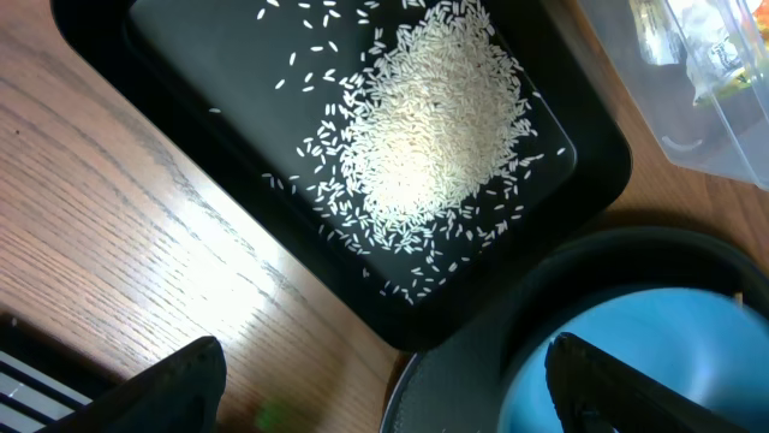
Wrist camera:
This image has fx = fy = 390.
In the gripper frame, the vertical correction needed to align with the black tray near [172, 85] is 4.2 centimetres up.
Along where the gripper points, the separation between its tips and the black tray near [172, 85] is 16.1 centimetres.
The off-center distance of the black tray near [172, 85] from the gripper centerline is 12.4 centimetres to the left.
